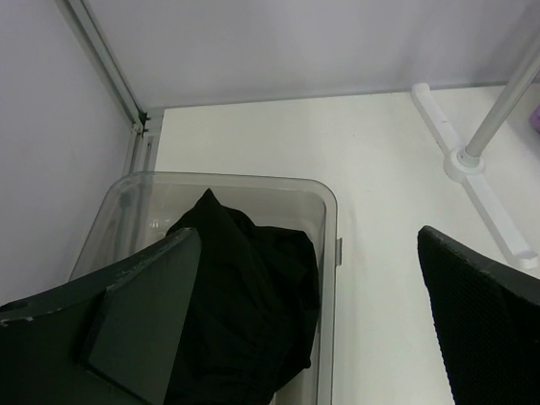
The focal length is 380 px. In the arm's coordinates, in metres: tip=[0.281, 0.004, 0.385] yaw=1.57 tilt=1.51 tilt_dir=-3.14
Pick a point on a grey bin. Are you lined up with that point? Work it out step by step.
Grey bin: pixel (140, 207)
Going straight down, the gripper lands at: (313, 376)
Error right in the picture: about -0.240 m
Error up in the picture: about 0.212 m
Picture right, in the arm's axes = (cos(yaw), sin(yaw)) = (cos(1.57), sin(1.57)) = (0.001, 1.000)
Picture up, in the arm's axes = (-sin(yaw), cos(yaw)) = (-1.000, 0.001)
Move = error right * picture right + error up * picture up = -0.240 * (0.001, 1.000) + 0.212 * (-1.000, 0.001) = (-0.212, -0.240) m
Target = tip + move = (0.281, 0.004) + (-0.212, -0.240) = (0.069, -0.236) m
Length of the move = sqrt((-0.212)^2 + (-0.240)^2) = 0.320 m
Lined up (within 0.02 m)? 0.320 >= 0.02, so no
